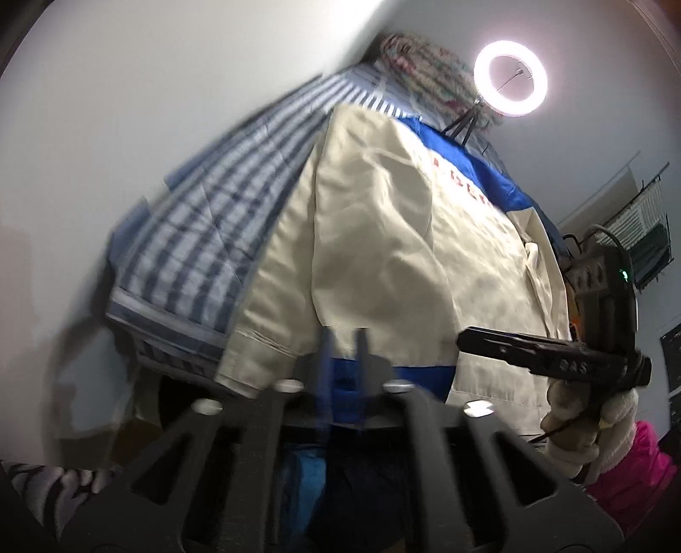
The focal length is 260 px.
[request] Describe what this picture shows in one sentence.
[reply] A cream garment with blue trim is spread on a bed with a checked cover, while a gloved hand holds a black device at the right and dark gripper jaws show in the foreground.
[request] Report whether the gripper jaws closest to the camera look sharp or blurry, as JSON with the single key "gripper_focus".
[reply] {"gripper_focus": "blurry"}
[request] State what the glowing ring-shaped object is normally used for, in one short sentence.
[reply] It is normally used to give even lighting for photos or videos.
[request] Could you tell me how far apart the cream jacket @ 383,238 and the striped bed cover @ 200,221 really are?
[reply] Around 16.4 centimeters.
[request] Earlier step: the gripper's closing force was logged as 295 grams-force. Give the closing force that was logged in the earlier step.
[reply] 295 grams-force
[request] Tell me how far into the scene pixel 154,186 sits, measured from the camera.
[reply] About 20.0 centimeters from the camera.
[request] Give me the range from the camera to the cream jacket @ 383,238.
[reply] The depth is 21.7 centimeters.
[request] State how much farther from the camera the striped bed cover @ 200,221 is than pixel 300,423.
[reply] Approximately 14.3 centimeters.
